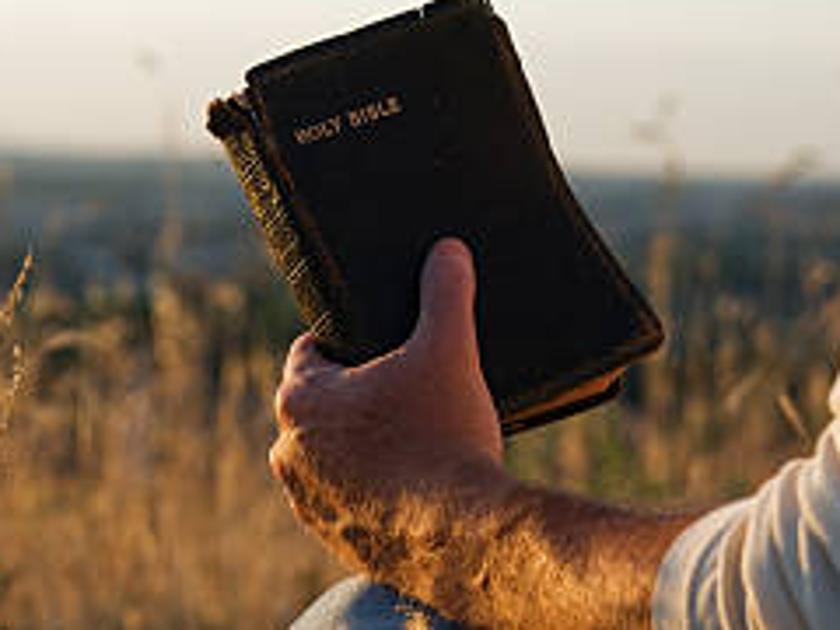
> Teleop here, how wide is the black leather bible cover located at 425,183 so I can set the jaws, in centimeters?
Best guess: 13.4 cm.
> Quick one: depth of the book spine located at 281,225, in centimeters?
Its depth is about 119.9 cm.
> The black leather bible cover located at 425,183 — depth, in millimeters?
It's roughly 1204 mm from the lens.
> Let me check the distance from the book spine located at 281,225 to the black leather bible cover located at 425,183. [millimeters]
Around 62 mm.
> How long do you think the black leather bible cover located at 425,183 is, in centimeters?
Around 19.5 cm, longest side.
